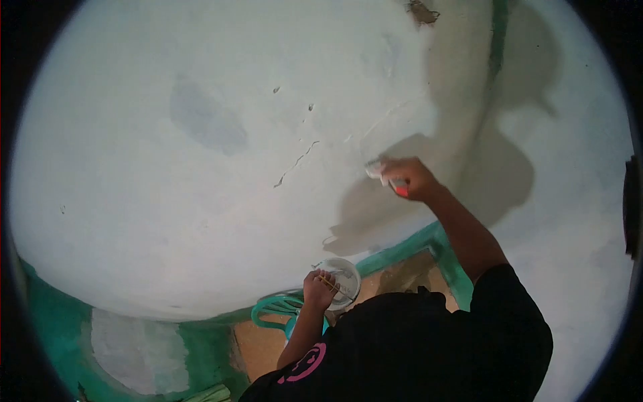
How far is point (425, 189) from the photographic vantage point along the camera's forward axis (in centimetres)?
35.3

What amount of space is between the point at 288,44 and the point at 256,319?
1508mm

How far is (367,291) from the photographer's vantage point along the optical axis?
1.711 m

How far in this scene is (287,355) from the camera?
40.3 centimetres

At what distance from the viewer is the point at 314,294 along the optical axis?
0.492m

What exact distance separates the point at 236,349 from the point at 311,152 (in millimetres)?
2478

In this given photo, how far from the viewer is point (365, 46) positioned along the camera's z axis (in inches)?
9.36

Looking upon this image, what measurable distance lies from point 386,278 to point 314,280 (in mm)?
1637

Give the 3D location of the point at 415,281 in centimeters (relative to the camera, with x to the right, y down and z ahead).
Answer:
(84.1, 69.0, 170.2)

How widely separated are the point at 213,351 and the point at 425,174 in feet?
7.877

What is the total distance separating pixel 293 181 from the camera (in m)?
0.448

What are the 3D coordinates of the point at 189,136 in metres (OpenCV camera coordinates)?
(-0.213, -0.111, 0.258)

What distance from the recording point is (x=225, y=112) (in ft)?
0.847

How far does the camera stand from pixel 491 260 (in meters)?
0.299

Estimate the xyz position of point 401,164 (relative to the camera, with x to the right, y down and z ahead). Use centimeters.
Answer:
(14.7, -8.2, 37.2)

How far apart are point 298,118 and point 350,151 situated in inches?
5.92

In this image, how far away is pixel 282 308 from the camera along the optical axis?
1341 mm
